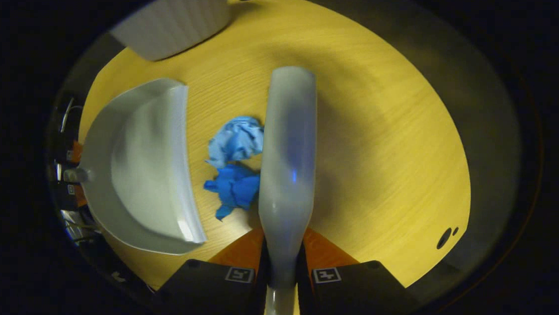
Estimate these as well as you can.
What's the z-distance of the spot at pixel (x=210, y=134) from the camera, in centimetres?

13.8

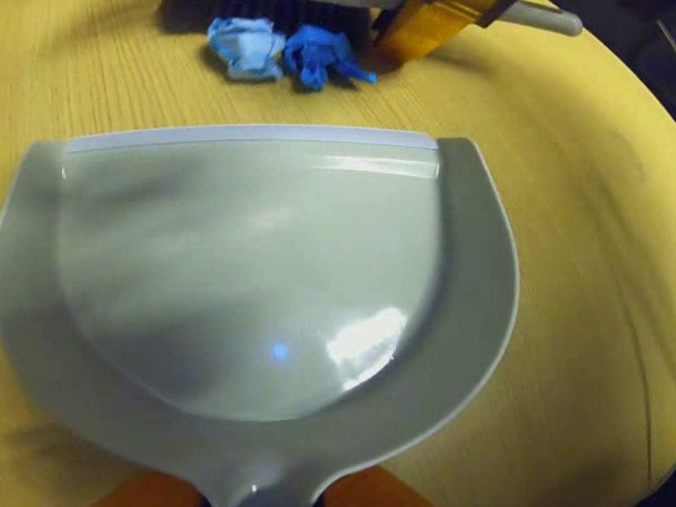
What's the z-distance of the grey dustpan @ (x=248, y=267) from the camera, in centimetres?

14.8

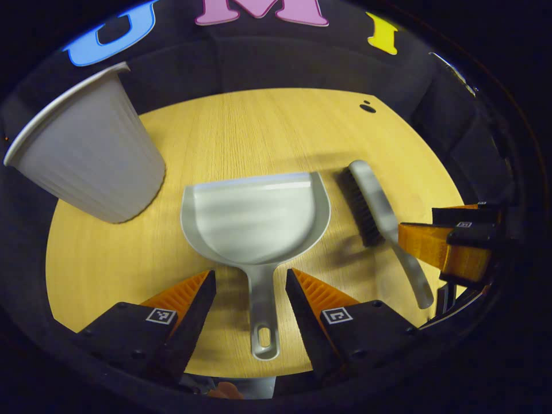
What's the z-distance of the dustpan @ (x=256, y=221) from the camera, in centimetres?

21.6

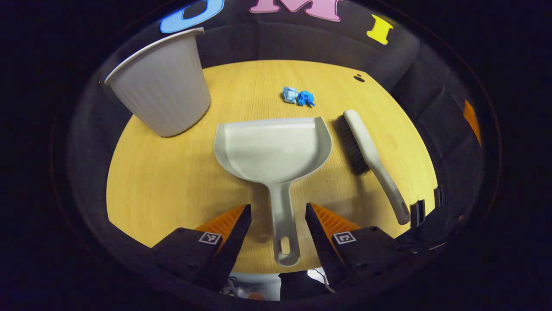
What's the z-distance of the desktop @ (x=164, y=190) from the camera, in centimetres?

18.6

